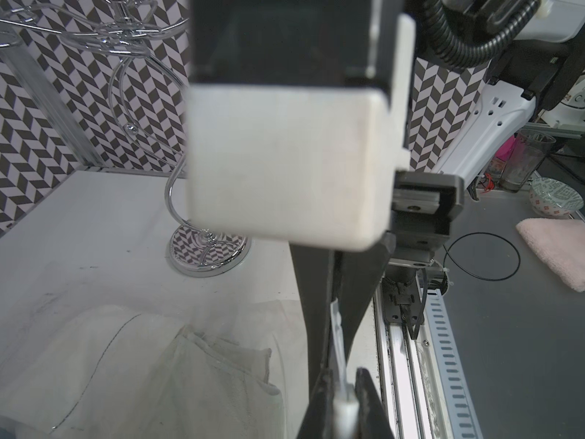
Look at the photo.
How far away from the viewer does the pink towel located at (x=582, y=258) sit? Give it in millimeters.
~417 mm

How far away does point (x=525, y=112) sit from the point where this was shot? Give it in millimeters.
~261 mm

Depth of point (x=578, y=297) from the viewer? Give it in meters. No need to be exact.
~0.39 m

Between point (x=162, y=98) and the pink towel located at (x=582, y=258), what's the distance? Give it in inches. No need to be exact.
~37 in

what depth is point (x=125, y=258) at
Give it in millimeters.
~503 mm

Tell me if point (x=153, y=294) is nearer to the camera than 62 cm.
yes

